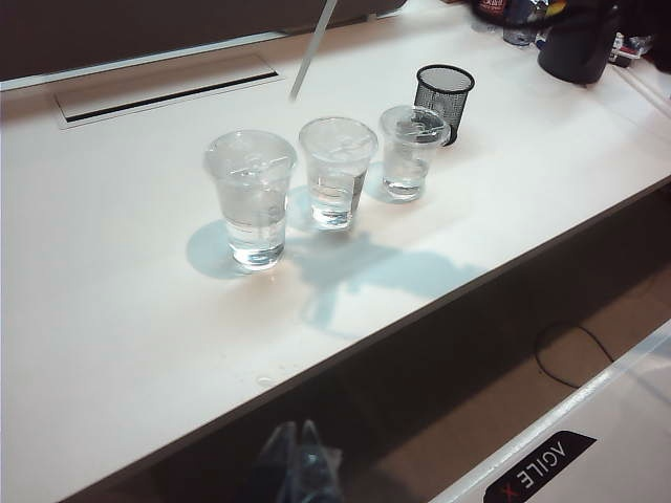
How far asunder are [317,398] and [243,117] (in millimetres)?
781

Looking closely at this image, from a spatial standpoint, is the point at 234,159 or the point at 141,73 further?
the point at 141,73

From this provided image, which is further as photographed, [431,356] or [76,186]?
[431,356]

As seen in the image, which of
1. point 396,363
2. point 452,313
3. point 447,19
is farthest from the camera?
point 452,313

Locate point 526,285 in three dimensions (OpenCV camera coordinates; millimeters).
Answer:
(619, 112, 1620)

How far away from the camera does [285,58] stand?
3.154 feet

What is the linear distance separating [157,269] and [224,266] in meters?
0.078

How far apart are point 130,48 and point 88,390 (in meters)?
0.654

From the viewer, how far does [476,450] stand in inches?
48.09

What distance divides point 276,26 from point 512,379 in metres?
1.105

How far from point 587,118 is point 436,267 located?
523mm

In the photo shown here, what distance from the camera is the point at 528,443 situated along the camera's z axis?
465 mm

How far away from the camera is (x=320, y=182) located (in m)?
0.588

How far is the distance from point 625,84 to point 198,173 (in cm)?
91.0

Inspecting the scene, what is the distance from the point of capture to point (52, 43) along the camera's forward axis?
0.786 metres

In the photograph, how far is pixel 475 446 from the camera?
1225 mm

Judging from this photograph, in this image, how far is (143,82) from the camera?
0.853 metres

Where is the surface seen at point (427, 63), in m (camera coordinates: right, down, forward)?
(0.174, -0.397, 1.002)

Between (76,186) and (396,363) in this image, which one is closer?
(76,186)

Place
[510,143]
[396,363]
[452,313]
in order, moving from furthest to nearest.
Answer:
[452,313] → [396,363] → [510,143]

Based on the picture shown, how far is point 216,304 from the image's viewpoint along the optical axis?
0.546 metres

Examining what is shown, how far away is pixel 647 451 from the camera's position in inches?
18.55

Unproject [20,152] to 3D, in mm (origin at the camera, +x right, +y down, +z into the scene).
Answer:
(-472, -146, 696)
